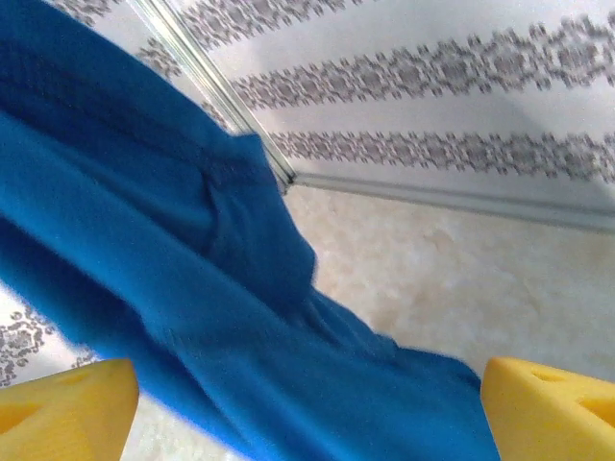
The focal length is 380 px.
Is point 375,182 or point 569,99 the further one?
point 375,182

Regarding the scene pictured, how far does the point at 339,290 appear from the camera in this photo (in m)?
0.588

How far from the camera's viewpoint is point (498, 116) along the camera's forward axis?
1.471ft

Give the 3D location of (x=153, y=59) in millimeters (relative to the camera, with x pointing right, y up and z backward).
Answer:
(-265, 301, -643)

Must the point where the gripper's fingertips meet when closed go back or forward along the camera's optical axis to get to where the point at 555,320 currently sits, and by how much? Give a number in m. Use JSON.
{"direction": "forward", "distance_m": 0.317}

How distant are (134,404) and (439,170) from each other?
0.571m

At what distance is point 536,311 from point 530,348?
0.044 metres

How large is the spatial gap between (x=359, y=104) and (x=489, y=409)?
20.97 inches

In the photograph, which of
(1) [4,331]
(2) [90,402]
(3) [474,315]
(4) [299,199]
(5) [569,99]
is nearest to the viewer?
(2) [90,402]

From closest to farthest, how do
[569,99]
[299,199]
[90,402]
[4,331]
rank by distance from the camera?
[90,402]
[569,99]
[4,331]
[299,199]

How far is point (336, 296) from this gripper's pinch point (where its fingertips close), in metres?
0.496

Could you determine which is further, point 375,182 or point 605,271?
point 375,182

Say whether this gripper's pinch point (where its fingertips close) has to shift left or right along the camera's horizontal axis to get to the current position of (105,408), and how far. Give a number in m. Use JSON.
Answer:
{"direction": "left", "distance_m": 0.044}

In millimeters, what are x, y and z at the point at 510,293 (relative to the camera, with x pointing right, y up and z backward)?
(244, -71, -452)

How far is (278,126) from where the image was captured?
2.449 feet

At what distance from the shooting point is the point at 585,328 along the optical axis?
1.284 ft

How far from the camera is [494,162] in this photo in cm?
51.0

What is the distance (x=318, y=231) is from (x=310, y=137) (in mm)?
180

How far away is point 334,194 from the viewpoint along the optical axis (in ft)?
2.404

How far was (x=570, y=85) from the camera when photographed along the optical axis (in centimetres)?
37.3

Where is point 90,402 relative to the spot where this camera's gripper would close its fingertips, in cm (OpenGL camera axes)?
(-4.4, 0.2, 1.9)

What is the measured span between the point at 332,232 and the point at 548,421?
60.4 centimetres

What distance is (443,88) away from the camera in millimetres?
460

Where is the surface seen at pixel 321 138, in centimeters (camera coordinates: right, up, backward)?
(2.5, 17.7, -69.8)

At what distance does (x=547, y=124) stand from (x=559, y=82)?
5.6 centimetres

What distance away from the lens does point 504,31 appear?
0.367m

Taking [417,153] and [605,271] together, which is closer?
[605,271]
